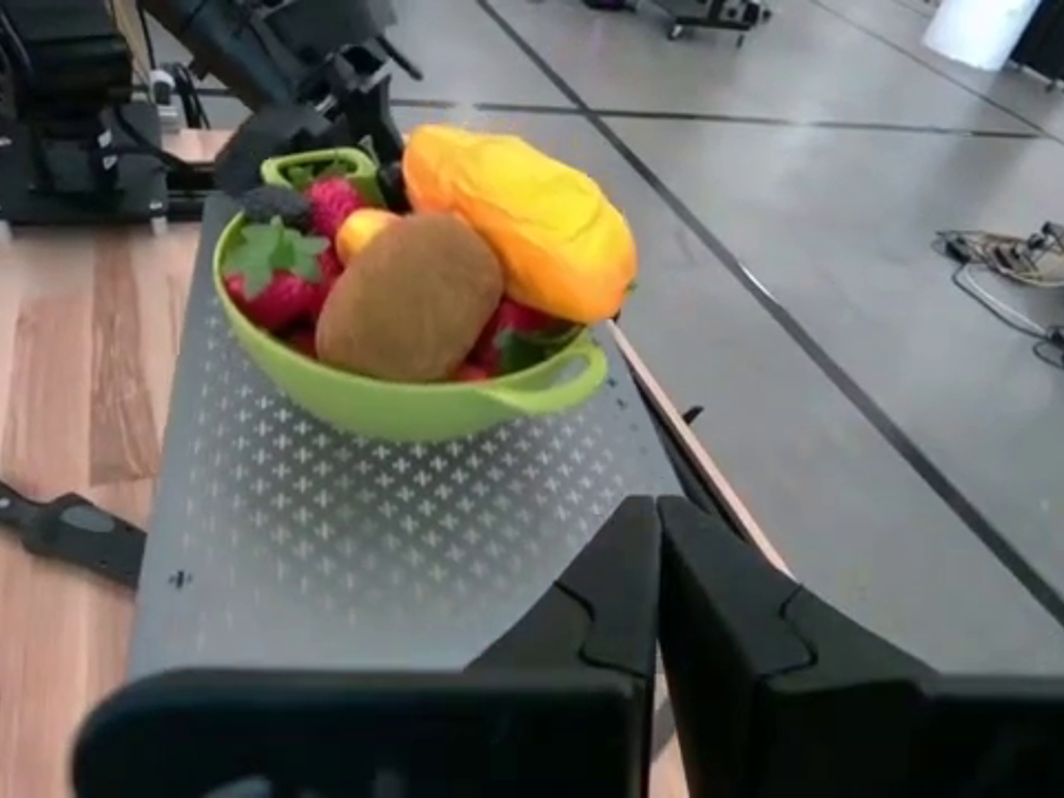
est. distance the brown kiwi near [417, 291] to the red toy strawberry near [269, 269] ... 6.5 centimeters
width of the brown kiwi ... 4.9 centimeters
